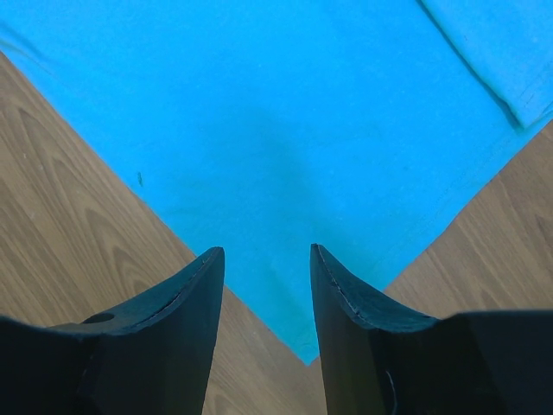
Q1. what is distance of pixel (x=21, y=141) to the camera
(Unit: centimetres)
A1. 25.8 cm

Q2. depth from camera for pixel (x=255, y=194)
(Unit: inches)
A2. 9.8 in

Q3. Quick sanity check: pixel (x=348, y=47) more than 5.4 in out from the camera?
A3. yes

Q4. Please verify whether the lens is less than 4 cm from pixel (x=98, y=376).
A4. no

